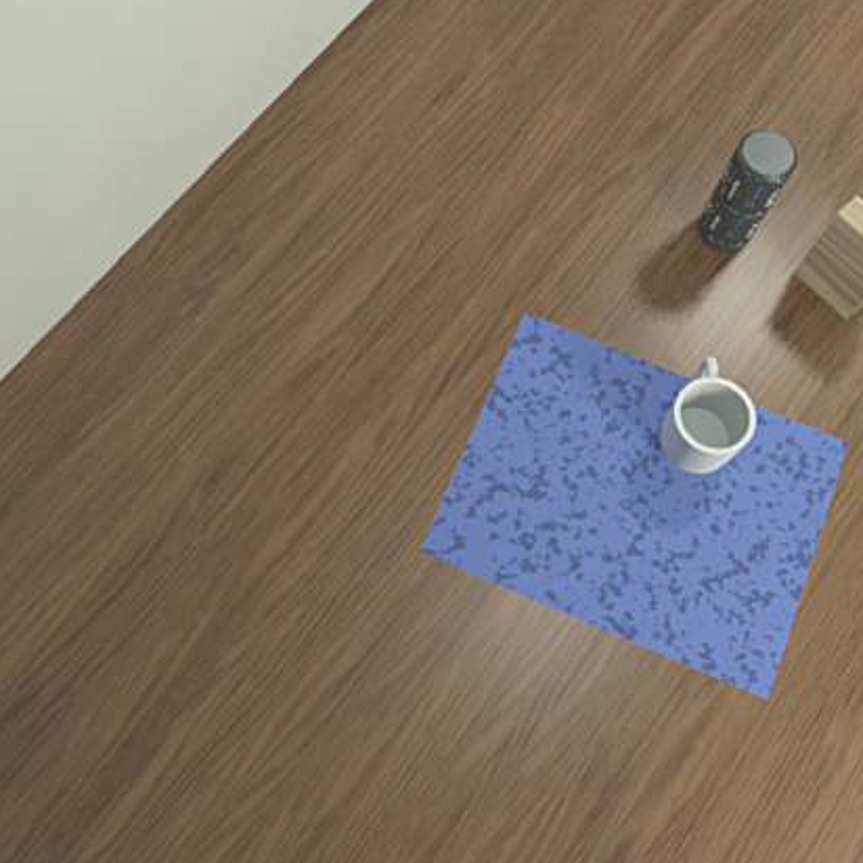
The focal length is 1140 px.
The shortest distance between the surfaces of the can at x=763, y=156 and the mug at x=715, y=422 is 5.1 in.
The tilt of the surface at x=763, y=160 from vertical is 89 degrees.
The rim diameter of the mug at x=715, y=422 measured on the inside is 2.4 in.
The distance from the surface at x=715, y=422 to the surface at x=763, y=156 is 9.3 in.
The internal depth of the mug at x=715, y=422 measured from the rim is 2.2 in.
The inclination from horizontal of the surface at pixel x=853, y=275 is 90 degrees.
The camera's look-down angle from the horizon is 70 degrees.
